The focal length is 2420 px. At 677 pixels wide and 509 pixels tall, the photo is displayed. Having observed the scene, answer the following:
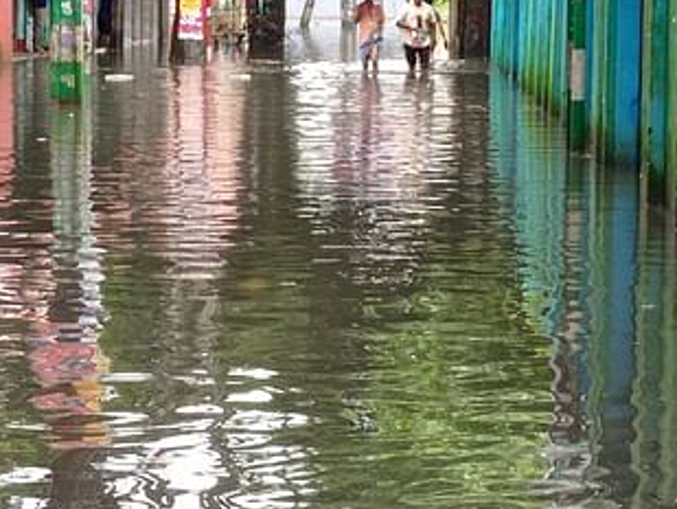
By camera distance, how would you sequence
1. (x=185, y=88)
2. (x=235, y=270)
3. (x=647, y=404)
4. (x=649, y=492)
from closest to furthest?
1. (x=649, y=492)
2. (x=647, y=404)
3. (x=235, y=270)
4. (x=185, y=88)

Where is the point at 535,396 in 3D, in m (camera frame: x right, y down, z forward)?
(0.78, 0.56, 9.67)

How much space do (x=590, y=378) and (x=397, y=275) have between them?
11.4ft

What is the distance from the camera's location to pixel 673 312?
12.1 metres

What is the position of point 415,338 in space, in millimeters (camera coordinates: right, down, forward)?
(352, 387, 11154)

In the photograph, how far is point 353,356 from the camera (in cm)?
1062

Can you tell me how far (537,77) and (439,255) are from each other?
1862cm

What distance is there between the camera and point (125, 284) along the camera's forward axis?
12923mm

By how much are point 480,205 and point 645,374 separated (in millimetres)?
7522

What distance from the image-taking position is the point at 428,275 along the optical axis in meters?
13.5

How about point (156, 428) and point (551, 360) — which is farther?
point (551, 360)

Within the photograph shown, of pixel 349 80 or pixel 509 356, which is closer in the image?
pixel 509 356

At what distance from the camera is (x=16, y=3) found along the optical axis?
52.2 m

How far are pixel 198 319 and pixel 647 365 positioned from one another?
2316 mm

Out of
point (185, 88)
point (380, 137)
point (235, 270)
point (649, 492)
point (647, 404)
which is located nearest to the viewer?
point (649, 492)

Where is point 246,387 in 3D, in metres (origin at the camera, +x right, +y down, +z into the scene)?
(-0.37, 0.54, 9.79)

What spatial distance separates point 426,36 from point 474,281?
30.3 meters

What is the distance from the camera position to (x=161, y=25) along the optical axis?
61.5 meters

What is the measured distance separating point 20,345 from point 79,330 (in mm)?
543

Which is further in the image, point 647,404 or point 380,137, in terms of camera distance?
point 380,137

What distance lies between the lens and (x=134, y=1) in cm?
5892

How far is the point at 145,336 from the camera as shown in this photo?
1108 centimetres

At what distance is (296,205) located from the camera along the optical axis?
17526mm
